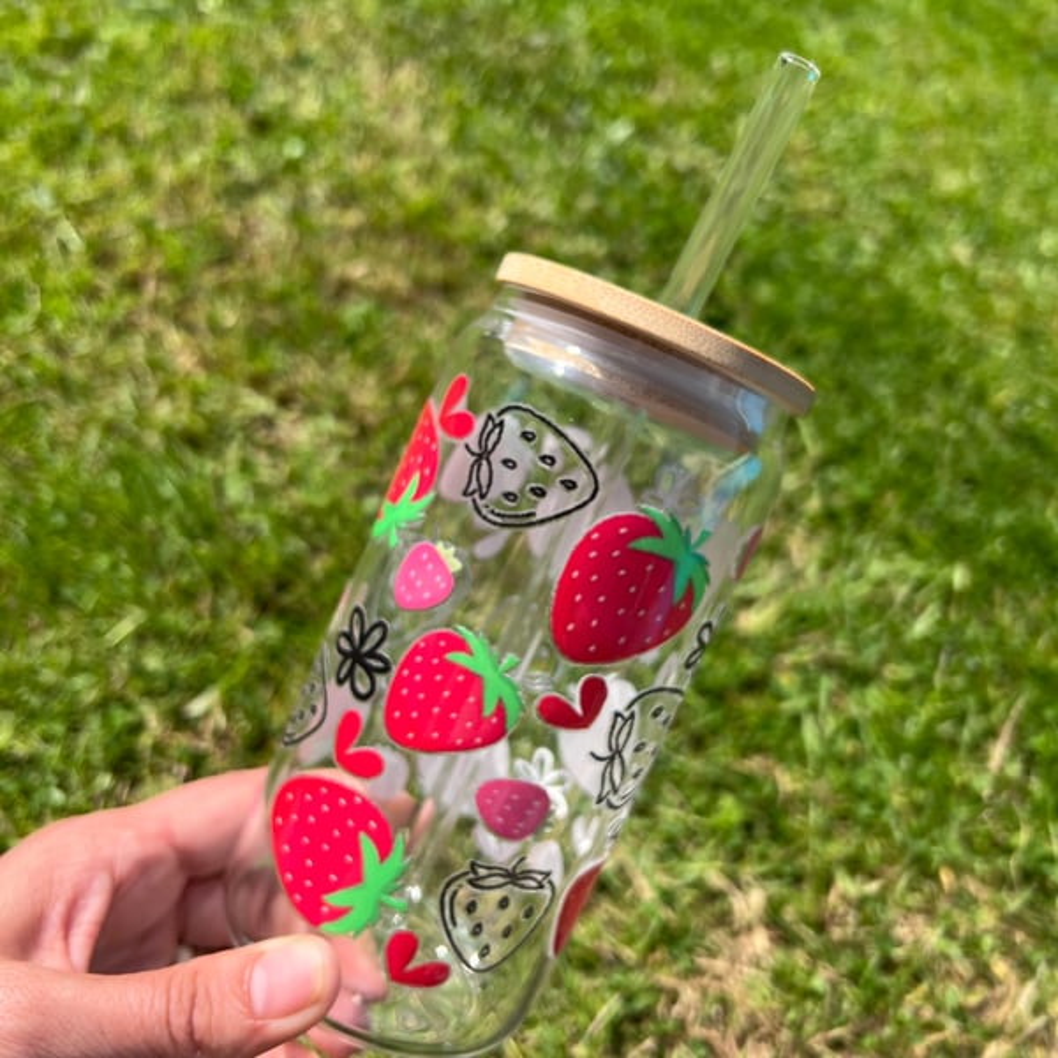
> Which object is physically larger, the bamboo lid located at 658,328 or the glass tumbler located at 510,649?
The glass tumbler
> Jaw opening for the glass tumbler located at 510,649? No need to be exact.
3 inches
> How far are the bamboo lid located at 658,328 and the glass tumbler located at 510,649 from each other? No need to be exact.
3 inches
